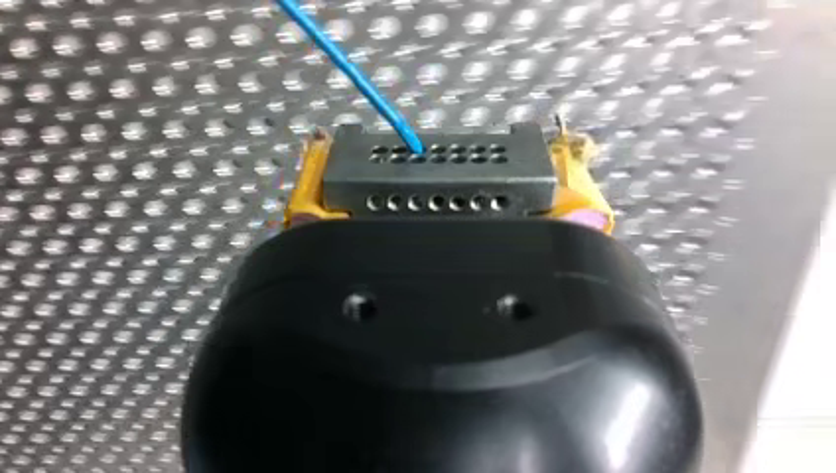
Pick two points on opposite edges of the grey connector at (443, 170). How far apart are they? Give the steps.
Physical size ≈ 4.8 cm
Edges: (324, 170), (553, 170)
Apparent size = 553 − 324 = 229 px
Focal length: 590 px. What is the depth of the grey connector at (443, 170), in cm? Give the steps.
Depth = focal length × physical size ÷ apparent size = 590 × 4.8 ÷ 229 = 12.4 cm
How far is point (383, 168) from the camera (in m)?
0.12
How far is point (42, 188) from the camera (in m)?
0.30
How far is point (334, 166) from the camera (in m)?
0.12
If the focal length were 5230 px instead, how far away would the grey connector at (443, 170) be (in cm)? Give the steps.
Depth = focal length × physical size ÷ apparent size = 5230 × 4.8 ÷ 229 = 109.6 cm
